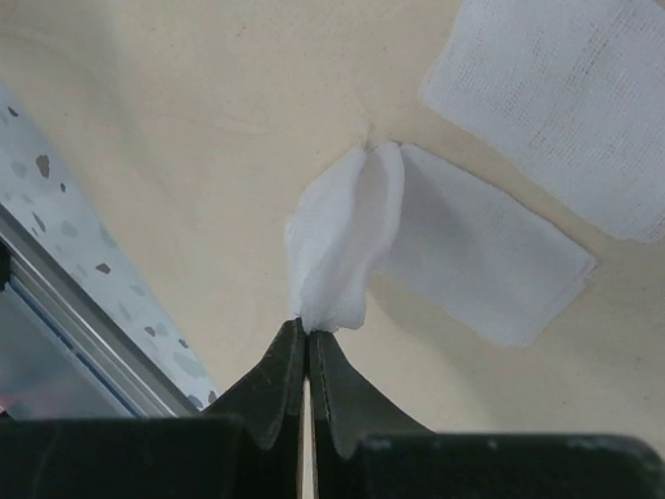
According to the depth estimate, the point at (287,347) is 11.5 centimeters from the camera.
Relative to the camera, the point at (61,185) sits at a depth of 29.9 centimeters.
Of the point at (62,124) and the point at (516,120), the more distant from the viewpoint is the point at (62,124).
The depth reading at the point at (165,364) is 34.6 centimeters.
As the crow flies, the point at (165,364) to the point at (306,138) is 23.4 centimeters.
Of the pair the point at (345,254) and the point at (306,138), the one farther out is the point at (306,138).
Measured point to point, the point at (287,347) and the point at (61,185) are 24.7 centimeters apart.
